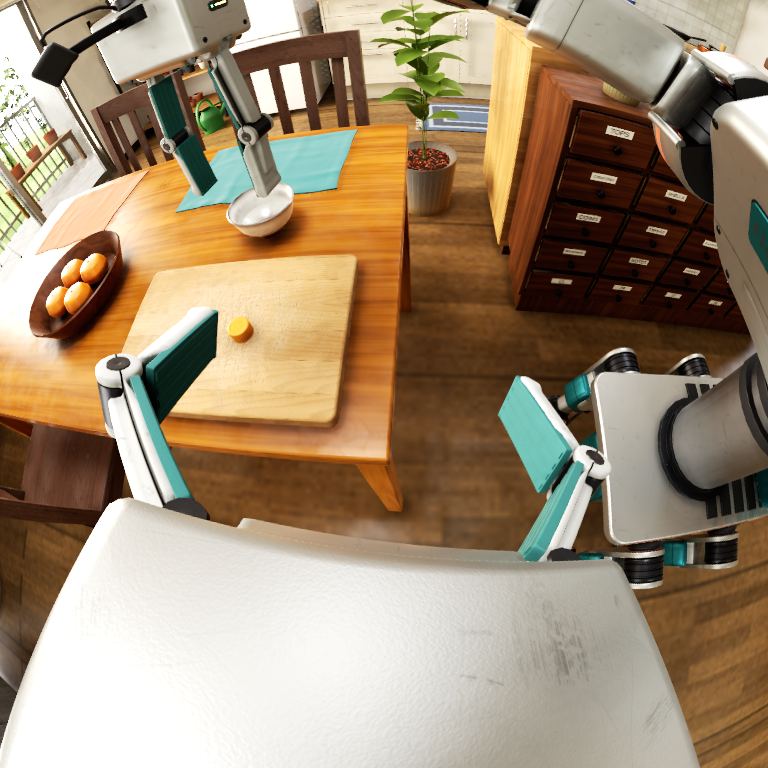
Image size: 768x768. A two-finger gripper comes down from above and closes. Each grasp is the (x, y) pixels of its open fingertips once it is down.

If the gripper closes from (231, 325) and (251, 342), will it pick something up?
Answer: Yes

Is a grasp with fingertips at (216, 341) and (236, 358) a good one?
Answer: No

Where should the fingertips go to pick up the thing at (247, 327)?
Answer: [[226, 344], [258, 320]]

